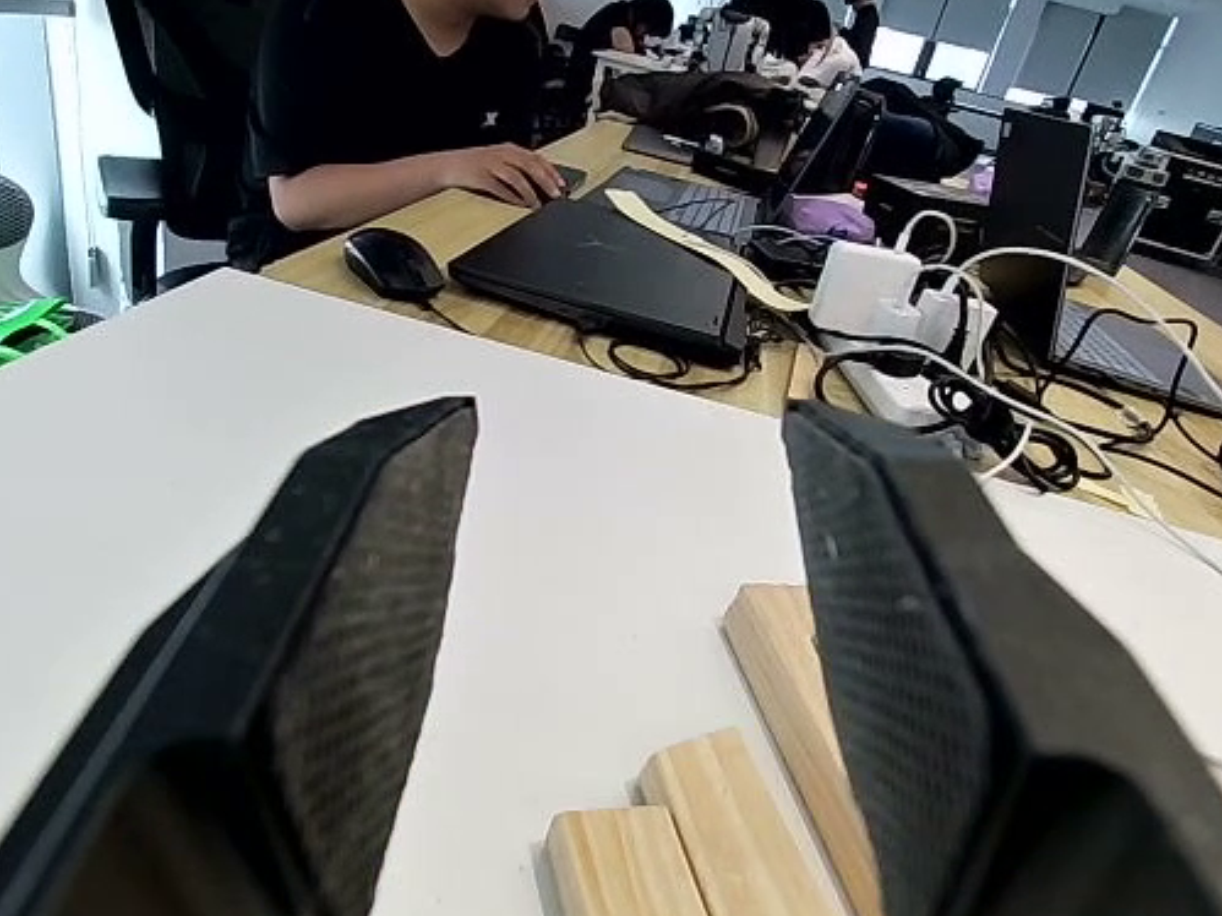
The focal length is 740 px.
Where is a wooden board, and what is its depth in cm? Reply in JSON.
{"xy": [633, 907], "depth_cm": 20.5}
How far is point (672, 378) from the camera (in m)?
0.590
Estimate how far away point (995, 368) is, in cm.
78.2
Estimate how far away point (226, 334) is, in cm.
48.3
